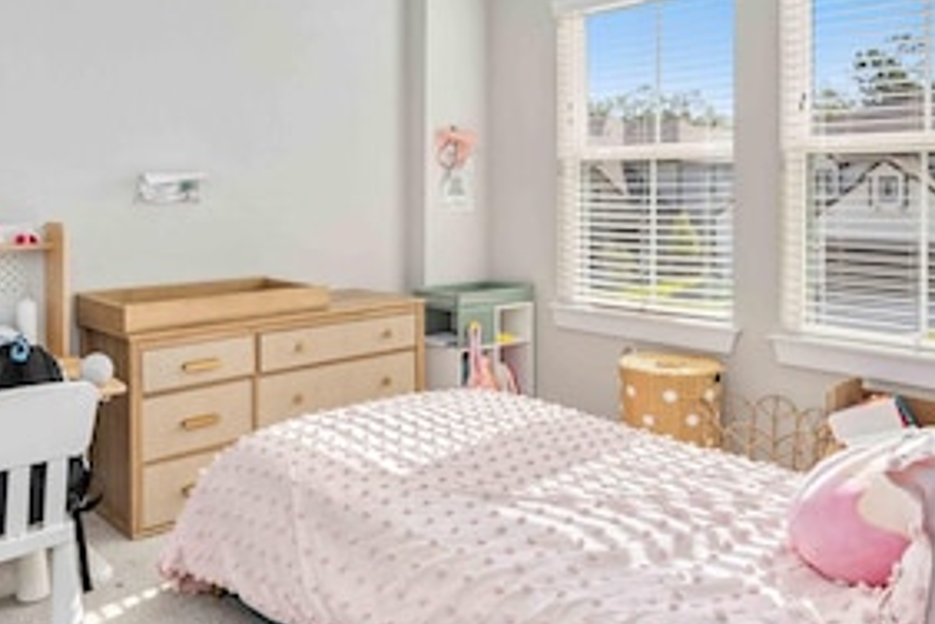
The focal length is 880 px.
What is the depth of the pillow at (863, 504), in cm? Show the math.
Endpoints: (856, 446), (856, 586)
True size ≈ 27.2 cm
Apparent size = 586 - 446 = 140 px
Distance from the camera = focal length · true size / apparent size = 880 · 27.2 / 140 = 171.0 cm
